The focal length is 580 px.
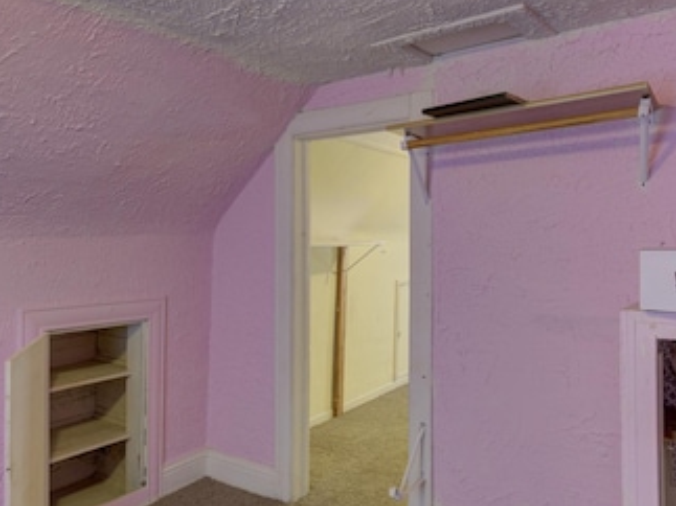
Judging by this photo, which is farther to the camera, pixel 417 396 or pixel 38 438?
pixel 417 396

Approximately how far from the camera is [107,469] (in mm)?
2717

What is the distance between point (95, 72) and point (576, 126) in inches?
61.3

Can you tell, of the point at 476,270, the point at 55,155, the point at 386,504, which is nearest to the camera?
the point at 55,155

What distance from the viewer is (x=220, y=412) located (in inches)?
114

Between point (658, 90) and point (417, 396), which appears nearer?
point (658, 90)

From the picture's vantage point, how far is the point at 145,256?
8.45ft

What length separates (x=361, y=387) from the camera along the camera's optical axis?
4451 mm

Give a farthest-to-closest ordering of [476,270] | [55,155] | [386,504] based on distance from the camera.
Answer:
[386,504] > [476,270] > [55,155]

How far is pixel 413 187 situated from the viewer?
2.37 meters

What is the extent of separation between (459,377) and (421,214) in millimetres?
634

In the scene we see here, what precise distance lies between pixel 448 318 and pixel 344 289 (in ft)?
6.15

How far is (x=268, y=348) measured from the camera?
9.05 ft

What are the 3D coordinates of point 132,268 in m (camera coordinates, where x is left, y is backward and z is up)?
(0.94, -2.52, -0.07)

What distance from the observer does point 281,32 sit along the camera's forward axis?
1874 millimetres

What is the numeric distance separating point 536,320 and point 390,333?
110 inches

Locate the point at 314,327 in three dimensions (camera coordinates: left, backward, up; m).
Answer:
(0.18, -3.93, -0.50)

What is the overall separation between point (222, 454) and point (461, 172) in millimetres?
1790

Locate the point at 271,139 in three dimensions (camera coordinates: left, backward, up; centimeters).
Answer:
(32, -265, 52)

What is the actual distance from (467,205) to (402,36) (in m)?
0.66

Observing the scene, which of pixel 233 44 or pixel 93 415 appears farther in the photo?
pixel 93 415

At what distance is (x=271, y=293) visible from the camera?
2745 millimetres

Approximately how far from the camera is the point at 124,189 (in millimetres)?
2253
